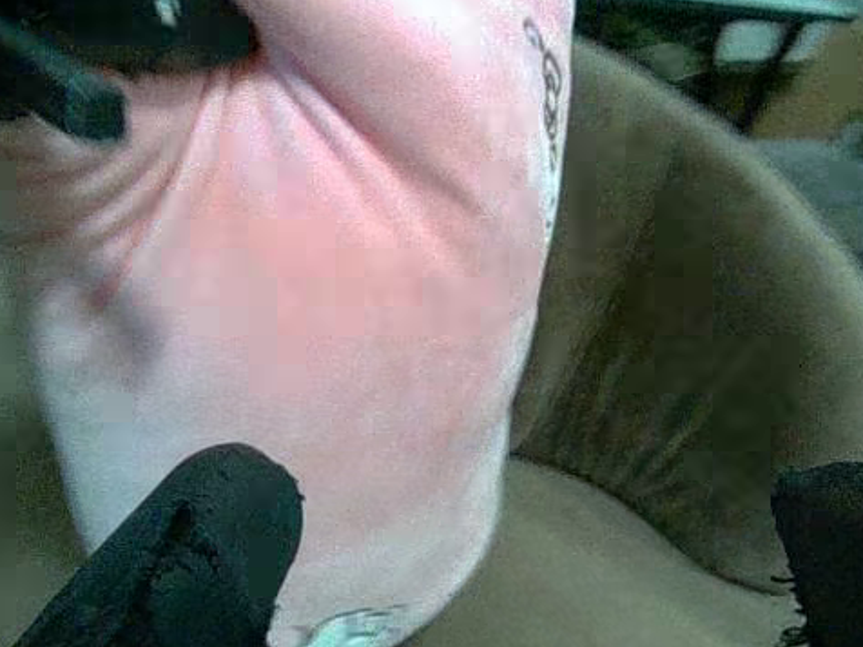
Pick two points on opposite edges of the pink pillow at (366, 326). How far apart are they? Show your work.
True size: about 22.0 cm
Edges: (52, 423), (541, 273)
Apparent size = sqrt((541 - 52)^2 + (423 - 273)^2) = 511 px
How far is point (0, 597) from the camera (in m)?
0.435
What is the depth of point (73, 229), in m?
0.234
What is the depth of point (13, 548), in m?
0.440
